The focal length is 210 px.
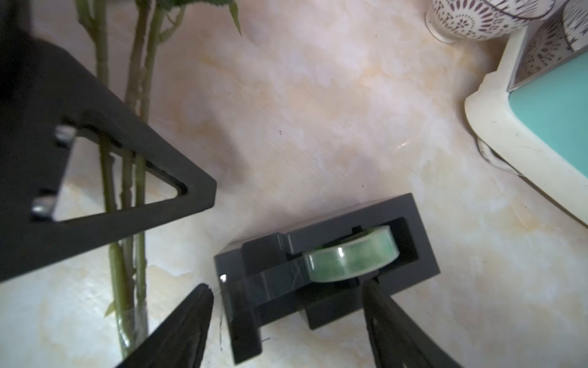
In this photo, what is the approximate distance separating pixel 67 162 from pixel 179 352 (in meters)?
0.069

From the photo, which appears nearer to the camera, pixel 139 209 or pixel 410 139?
pixel 139 209

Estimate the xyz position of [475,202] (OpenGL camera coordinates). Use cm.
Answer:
(18.2, -2.3, -19.8)

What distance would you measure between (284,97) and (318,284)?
0.142 meters

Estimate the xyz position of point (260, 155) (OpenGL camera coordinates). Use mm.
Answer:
(-21, 16, -168)

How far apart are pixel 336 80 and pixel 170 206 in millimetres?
176

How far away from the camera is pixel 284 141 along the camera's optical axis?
17.5 centimetres

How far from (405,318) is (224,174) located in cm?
13.5

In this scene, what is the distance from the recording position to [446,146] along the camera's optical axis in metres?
0.206

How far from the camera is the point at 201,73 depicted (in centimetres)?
17.4

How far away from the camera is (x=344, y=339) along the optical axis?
0.150 meters

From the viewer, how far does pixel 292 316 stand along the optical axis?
0.482 ft

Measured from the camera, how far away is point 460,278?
0.178 m

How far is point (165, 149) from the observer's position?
0.307ft

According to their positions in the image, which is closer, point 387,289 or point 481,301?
point 387,289

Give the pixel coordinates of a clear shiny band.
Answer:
(133, 325)

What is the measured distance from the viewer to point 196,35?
0.180 metres

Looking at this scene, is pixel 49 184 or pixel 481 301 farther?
pixel 481 301

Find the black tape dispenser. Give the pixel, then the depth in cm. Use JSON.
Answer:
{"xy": [325, 279], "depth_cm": 9.9}
